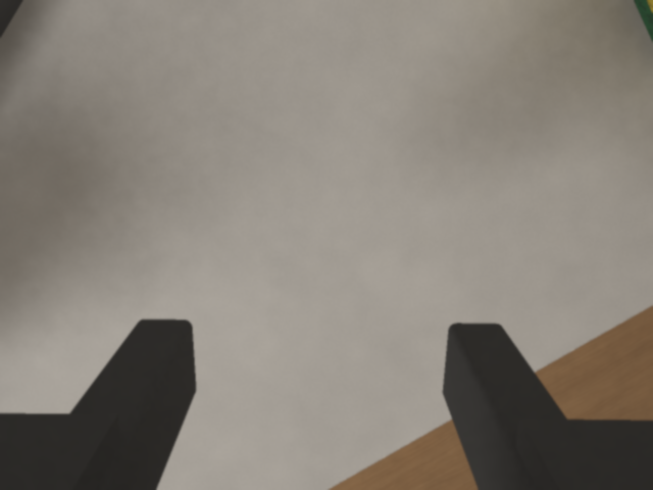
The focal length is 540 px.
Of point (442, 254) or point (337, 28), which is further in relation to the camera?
point (442, 254)

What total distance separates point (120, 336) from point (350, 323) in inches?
3.60

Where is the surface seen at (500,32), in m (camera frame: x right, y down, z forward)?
(0.059, -0.073, 0.185)

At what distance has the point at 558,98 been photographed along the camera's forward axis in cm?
19.2

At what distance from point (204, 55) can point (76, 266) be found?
0.093 metres

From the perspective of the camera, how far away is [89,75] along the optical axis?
188 mm

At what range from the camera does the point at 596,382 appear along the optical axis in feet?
4.005

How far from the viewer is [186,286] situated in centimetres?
21.0

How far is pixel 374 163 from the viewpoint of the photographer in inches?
7.77

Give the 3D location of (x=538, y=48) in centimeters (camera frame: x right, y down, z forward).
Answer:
(7.3, -6.8, 18.7)

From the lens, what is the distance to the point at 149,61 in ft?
0.612

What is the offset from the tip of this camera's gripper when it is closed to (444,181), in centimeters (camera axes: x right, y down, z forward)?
(4.5, -5.2, 6.6)

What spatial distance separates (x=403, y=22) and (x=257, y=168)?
71 mm

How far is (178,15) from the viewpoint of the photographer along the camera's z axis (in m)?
0.182

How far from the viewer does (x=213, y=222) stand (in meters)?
0.203

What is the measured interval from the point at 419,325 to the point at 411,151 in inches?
2.71

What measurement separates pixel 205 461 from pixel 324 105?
6.17 inches

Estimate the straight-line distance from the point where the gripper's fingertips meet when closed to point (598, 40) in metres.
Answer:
0.147

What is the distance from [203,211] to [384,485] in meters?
1.252

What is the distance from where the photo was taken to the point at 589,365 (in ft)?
3.966

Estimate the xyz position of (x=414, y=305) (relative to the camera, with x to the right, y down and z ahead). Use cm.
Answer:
(3.5, 2.4, 21.3)

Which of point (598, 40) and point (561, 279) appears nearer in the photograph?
point (598, 40)

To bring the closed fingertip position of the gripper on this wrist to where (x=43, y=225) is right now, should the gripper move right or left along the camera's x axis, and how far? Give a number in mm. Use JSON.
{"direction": "left", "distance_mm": 104}
